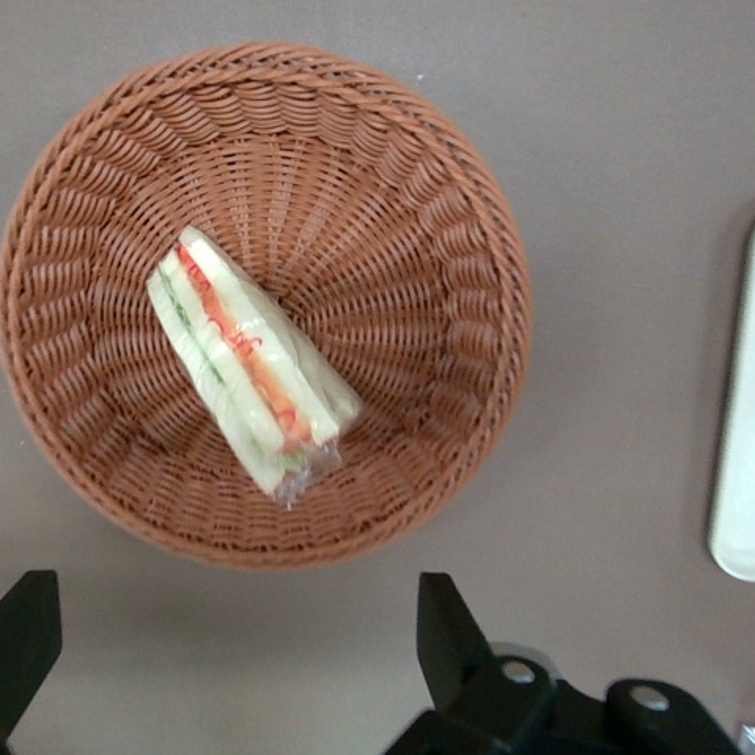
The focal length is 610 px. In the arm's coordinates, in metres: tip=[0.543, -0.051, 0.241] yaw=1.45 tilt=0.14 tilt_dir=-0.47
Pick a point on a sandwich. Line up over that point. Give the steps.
Sandwich: pixel (247, 367)
Going straight down, the gripper lands at: (272, 424)
Gap right in the picture: about -0.013 m
Gap up in the picture: about 0.021 m
Picture right, in the arm's axes = (cos(yaw), sin(yaw)) = (cos(1.45), sin(1.45)) = (0.121, 0.993)
Picture up, in the arm's axes = (-sin(yaw), cos(yaw)) = (-0.993, 0.121)
Move = gap right * picture right + gap up * picture up = -0.013 * (0.121, 0.993) + 0.021 * (-0.993, 0.121) = (-0.022, -0.010) m
Target = tip + move = (0.543, -0.051) + (-0.022, -0.010) = (0.521, -0.061) m
Distance to move = sqrt((-0.022)^2 + (-0.010)^2) = 0.024 m
Already lined up (within 0.02 m)? 0.024 >= 0.02, so no
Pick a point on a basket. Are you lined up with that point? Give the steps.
Basket: pixel (411, 236)
Going straight down, the gripper lands at: (272, 424)
Gap right in the picture: about 0.074 m
Gap up in the picture: about 0.077 m
Picture right, in the arm's axes = (cos(yaw), sin(yaw)) = (cos(1.45), sin(1.45)) = (0.121, 0.993)
Picture up, in the arm's axes = (-sin(yaw), cos(yaw)) = (-0.993, 0.121)
Move = gap right * picture right + gap up * picture up = 0.074 * (0.121, 0.993) + 0.077 * (-0.993, 0.121) = (-0.068, 0.083) m
Target = tip + move = (0.543, -0.051) + (-0.068, 0.083) = (0.475, 0.032) m
Distance to move = sqrt((-0.068)^2 + 0.083^2) = 0.107 m
Lined up (within 0.02 m)? 0.107 >= 0.02, so no
